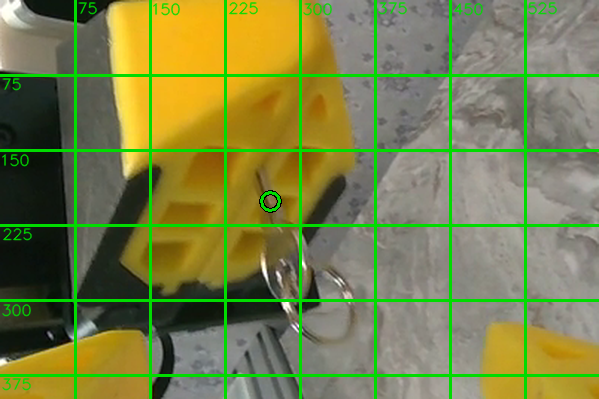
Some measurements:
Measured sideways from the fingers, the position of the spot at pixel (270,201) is 0.008 metres left.
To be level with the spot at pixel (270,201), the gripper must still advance 0.025 metres.
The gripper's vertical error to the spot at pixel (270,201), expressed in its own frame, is 0.014 metres up.
